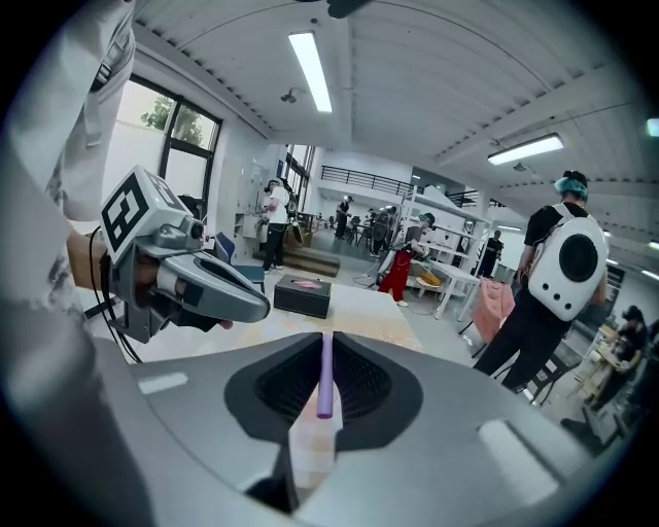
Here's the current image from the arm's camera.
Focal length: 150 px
> Along the viewing direction, how far away is the spot at pixel column 262, row 216?
Approx. 292 cm
> How far is the spot at pixel column 297, row 139 from where the picture was taken?
Approx. 299 cm
> Guess how far the spot at pixel column 315, row 183 is from the lens.
Approx. 478 cm
> distance from camera to the spot at pixel column 197, row 200?
Approx. 215 cm
> Compare the depth of the spot at pixel column 442, row 174 and the spot at pixel column 435, row 287. Which is farther?
The spot at pixel column 442, row 174
